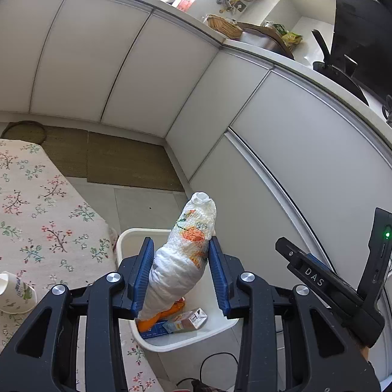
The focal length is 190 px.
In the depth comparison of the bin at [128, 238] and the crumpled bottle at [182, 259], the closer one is the crumpled bottle.
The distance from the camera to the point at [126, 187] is 0.751 m.
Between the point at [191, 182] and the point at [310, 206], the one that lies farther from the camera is the point at [191, 182].
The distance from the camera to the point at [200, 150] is 0.813 m.
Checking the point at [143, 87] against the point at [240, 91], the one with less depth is the point at [240, 91].
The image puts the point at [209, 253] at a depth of 0.110 m.
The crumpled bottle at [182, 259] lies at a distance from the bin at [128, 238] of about 0.242 m.
